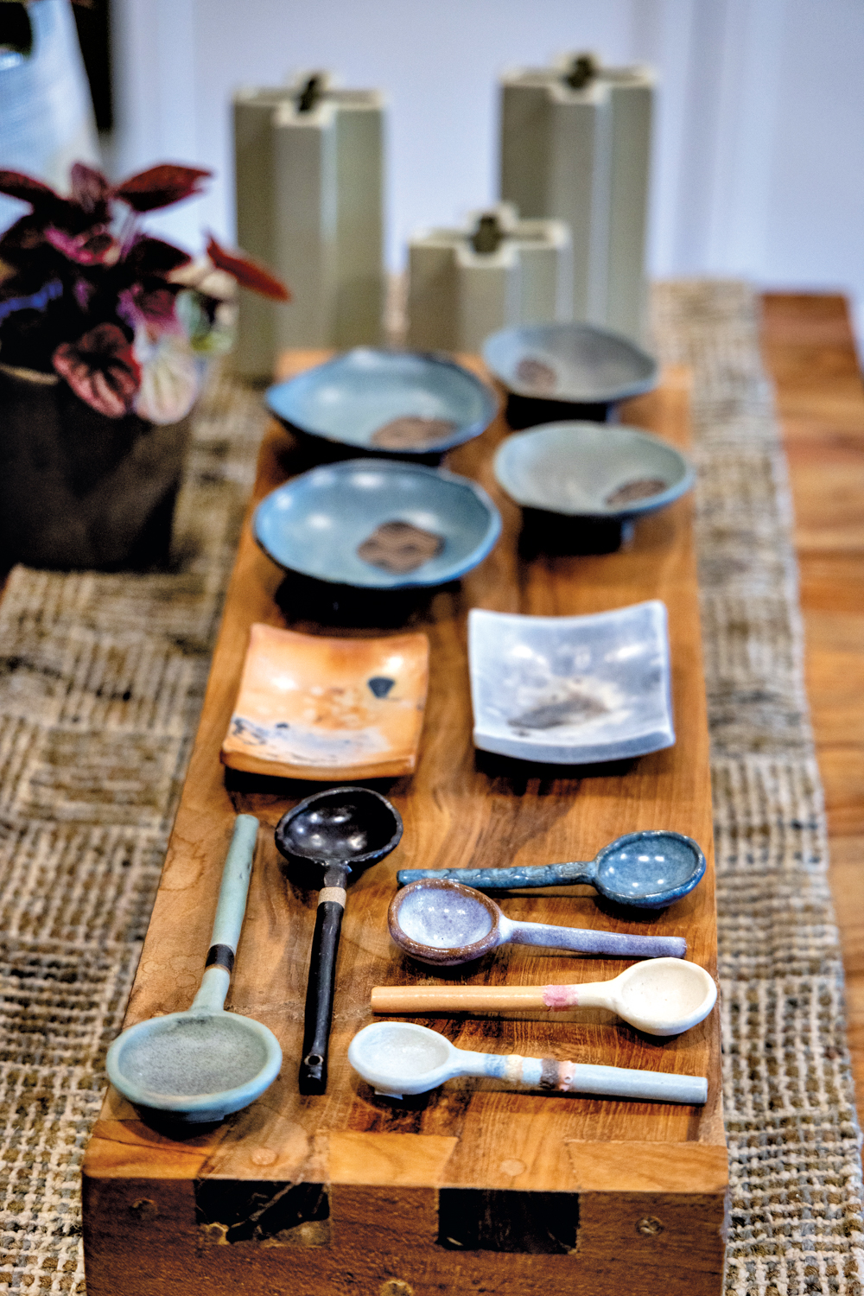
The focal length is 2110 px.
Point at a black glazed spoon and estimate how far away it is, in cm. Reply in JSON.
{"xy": [333, 860], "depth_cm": 86.8}
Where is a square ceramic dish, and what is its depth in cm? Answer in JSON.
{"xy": [328, 705], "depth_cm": 98.5}
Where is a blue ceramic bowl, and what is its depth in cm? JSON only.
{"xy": [367, 505], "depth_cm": 113.8}
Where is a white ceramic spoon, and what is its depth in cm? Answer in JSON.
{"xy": [441, 1060], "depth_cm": 78.8}
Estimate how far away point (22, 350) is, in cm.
116.9
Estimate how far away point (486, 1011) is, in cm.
81.3
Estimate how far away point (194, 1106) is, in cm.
75.7
